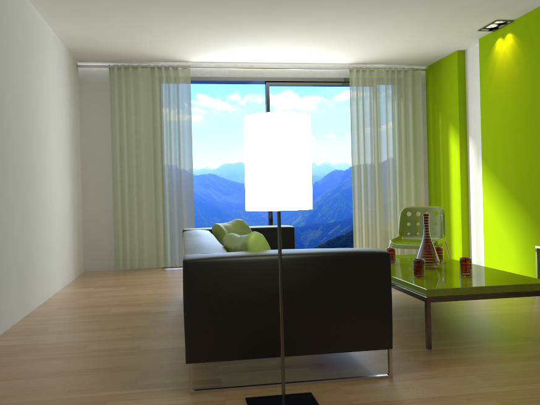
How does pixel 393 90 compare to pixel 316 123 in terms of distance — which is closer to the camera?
pixel 393 90

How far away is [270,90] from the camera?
13506 mm

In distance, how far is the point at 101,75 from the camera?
22.7 feet

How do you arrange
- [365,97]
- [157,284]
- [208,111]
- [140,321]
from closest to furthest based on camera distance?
[140,321] → [157,284] → [365,97] → [208,111]

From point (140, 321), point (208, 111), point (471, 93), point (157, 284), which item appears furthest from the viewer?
point (208, 111)

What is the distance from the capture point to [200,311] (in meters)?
2.51

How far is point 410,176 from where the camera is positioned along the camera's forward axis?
7458mm

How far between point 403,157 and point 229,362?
511 cm

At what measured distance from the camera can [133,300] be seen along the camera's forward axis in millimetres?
4863

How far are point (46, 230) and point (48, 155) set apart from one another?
28.7 inches

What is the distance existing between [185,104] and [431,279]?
4.44 m

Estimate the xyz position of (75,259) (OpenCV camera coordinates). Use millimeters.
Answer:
(-2271, 659, 6347)

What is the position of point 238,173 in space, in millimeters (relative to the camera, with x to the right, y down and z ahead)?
(-788, -713, 13419)

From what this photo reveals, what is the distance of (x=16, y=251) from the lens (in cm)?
414

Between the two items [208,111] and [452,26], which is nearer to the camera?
[452,26]

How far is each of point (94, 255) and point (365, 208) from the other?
11.7 ft

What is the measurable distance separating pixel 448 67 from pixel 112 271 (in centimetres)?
498

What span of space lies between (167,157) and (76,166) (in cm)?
110

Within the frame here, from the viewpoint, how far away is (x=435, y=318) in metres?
3.90

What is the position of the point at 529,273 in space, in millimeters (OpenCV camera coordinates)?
(2588, 703, 5446)

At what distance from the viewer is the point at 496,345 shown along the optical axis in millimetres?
3201

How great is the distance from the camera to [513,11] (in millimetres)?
5311

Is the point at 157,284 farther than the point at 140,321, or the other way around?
the point at 157,284
